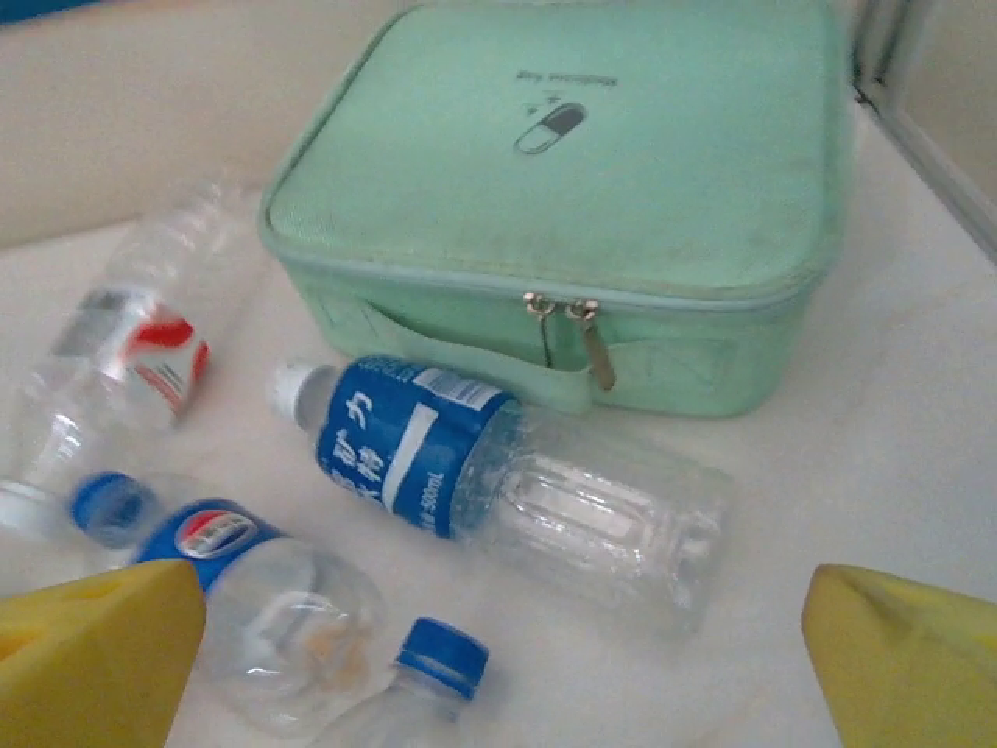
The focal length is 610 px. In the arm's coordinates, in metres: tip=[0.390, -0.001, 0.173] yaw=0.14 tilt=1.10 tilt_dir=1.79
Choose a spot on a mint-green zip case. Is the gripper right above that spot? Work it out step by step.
Mint-green zip case: pixel (577, 203)
Spot straight below the gripper: (571, 723)
Offset right in the image ≈ 0.019 m
Offset up in the image ≈ 0.181 m
Image right, in the arm's axes = (cos(yaw), sin(yaw)) = (cos(0.14), sin(0.14)) = (0.990, 0.140)
Image up, in the arm's axes = (-sin(yaw), cos(yaw)) = (-0.140, 0.990)
Move = offset right * image right + offset up * image up = 0.019 * (0.990, 0.140) + 0.181 * (-0.140, 0.990) = (-0.007, 0.182) m
Goal = tip + move = (0.390, -0.001) + (-0.007, 0.182) = (0.383, 0.181) m
Distance to move = sqrt((-0.007)^2 + 0.182^2) = 0.182 m
Lined up (within 0.02 m)? 0.182 >= 0.02, so no
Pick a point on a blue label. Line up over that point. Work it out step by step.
Blue label: pixel (415, 446)
Spot straight below the gripper: (571, 723)
Offset right in the image ≈ -0.052 m
Offset up in the image ≈ 0.088 m
Image right, in the arm's axes = (cos(yaw), sin(yaw)) = (cos(0.14), sin(0.14)) = (0.990, 0.140)
Image up, in the arm's axes = (-sin(yaw), cos(yaw)) = (-0.140, 0.990)
Move = offset right * image right + offset up * image up = -0.052 * (0.990, 0.140) + 0.088 * (-0.140, 0.990) = (-0.064, 0.080) m
Goal = tip + move = (0.390, -0.001) + (-0.064, 0.080) = (0.326, 0.079) m
Distance to move = sqrt((-0.064)^2 + 0.080^2) = 0.102 m
Lined up to begin with (within 0.02 m)? 0.102 >= 0.02, so no
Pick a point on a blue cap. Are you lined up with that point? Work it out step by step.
Blue cap: pixel (111, 508)
Spot straight below the gripper: (571, 723)
Offset right in the image ≈ -0.208 m
Offset up in the image ≈ 0.085 m
Image right, in the arm's axes = (cos(yaw), sin(yaw)) = (cos(0.14), sin(0.14)) = (0.990, 0.140)
Image up, in the arm's axes = (-sin(yaw), cos(yaw)) = (-0.140, 0.990)
Move = offset right * image right + offset up * image up = -0.208 * (0.990, 0.140) + 0.085 * (-0.140, 0.990) = (-0.218, 0.055) m
Goal = tip + move = (0.390, -0.001) + (-0.218, 0.055) = (0.172, 0.054) m
Distance to move = sqrt((-0.218)^2 + 0.055^2) = 0.225 m
Lined up (within 0.02 m)? 0.225 >= 0.02, so no
